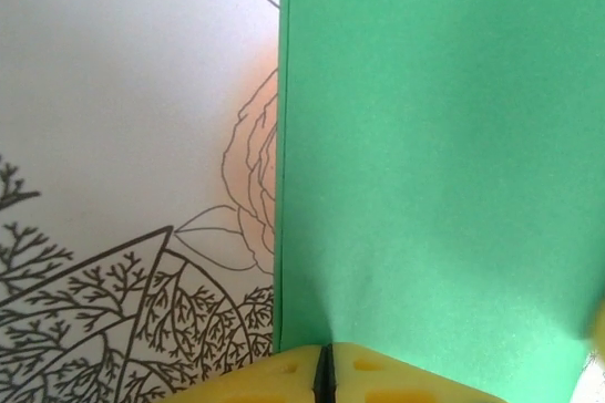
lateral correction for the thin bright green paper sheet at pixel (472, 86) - Right by 29 millimetres
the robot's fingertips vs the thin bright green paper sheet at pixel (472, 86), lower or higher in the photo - Lower
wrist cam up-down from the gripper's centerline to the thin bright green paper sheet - Up by 55 millimetres
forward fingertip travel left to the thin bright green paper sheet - 17 millimetres
